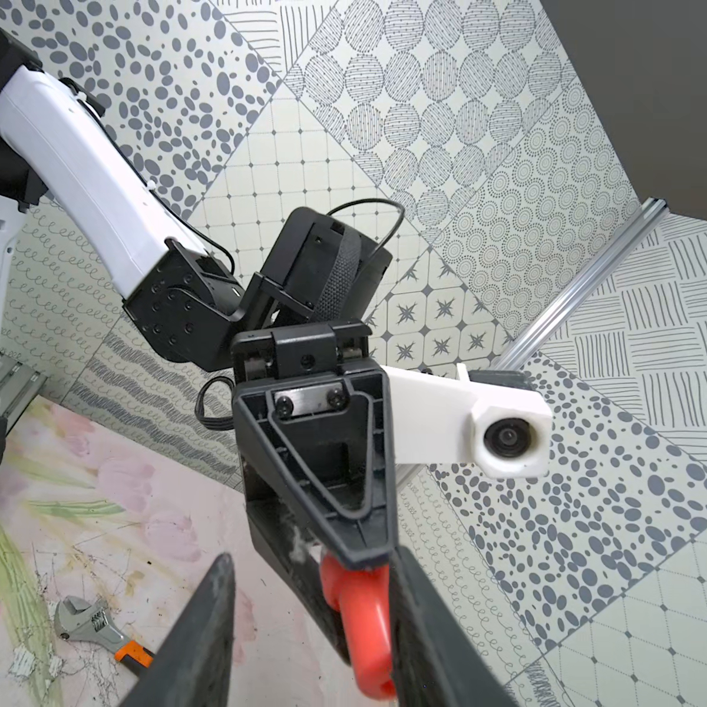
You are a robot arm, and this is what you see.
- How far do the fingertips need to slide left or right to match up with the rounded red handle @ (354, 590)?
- From here, 1.2 cm right.
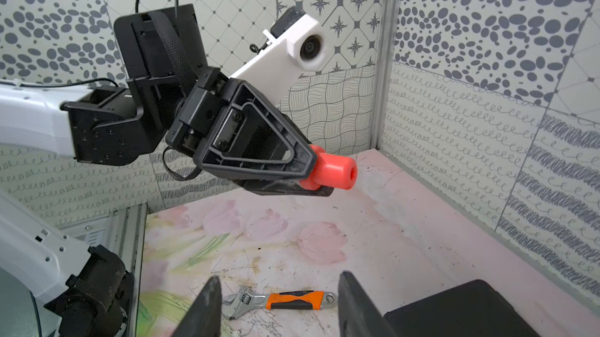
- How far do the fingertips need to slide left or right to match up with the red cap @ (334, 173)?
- From here, 3.2 cm right.
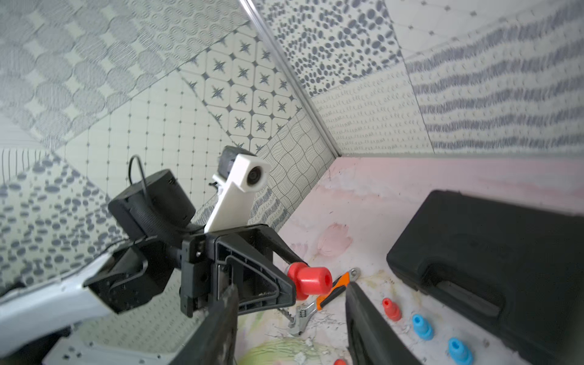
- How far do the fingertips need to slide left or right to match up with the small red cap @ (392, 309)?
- From here, 17.8 cm right.
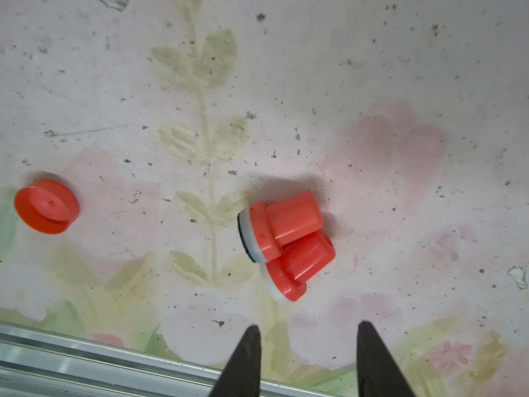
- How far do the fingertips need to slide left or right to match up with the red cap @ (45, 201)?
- From here, 13.3 cm left.
